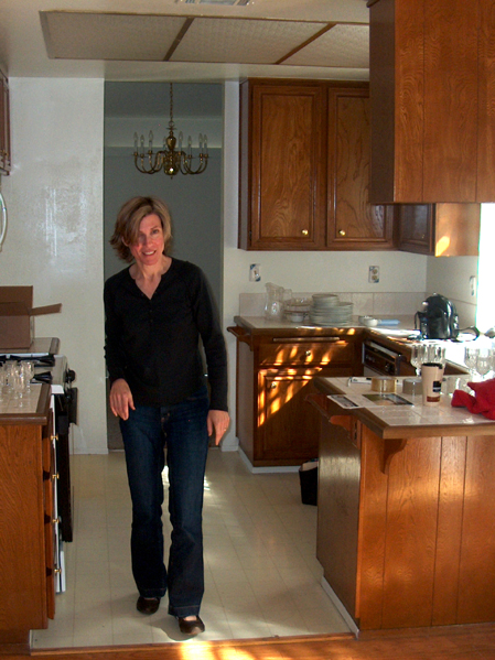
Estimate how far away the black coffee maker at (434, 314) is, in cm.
430.9
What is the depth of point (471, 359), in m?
3.303
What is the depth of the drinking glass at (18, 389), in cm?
298.0
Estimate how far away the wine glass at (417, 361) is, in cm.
313.3
